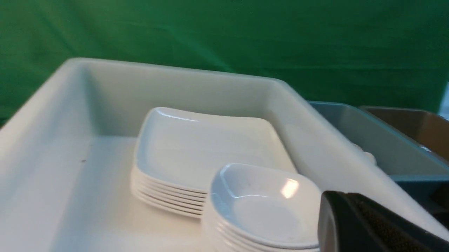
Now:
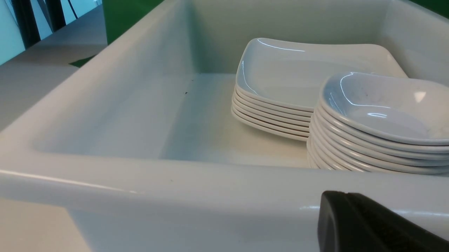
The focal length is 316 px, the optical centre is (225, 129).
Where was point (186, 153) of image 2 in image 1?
[79, 238]
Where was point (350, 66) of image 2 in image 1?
[241, 139]
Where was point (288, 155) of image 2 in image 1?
[184, 234]
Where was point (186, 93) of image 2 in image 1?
[82, 161]
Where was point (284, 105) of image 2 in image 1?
[180, 188]
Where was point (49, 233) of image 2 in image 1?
out of view
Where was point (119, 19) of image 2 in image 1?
[8, 76]
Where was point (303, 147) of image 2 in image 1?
[199, 223]
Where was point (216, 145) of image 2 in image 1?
[112, 226]
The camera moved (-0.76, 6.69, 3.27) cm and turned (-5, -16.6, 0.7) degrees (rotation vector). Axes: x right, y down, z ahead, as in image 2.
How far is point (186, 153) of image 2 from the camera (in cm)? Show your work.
Same point in image 1: (79, 238)
Lens distortion: small
With the camera's turn undone = (79, 238) rotated by (5, 16.6, -0.7) degrees = (183, 201)
Parallax in y = 201 - 153 = 48 px
Pixels from centre = 201 - 129 = 72 px
Depth = (focal length * move down - pixels from centre * move ahead) / parallax = (316 * 6.69 - 72 * 3.27) / 48 = (2114.04 - 235.44) / 48 = 1878.6 / 48 = 39.1 cm
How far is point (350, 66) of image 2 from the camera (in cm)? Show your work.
Same point in image 1: (241, 139)
Lens distortion: small
With the camera's turn undone = (241, 139) rotated by (5, 16.6, -0.7) degrees = (337, 110)
Parallax in y = 110 - 66 = 44 px
Pixels from centre = 110 - 129 = -19 px
Depth = (focal length * move down - pixels from centre * move ahead) / parallax = (316 * 6.69 - (-19) * 3.27) / 44 = (2114.04 - (-62.13)) / 44 = 2176.17 / 44 = 49.5 cm
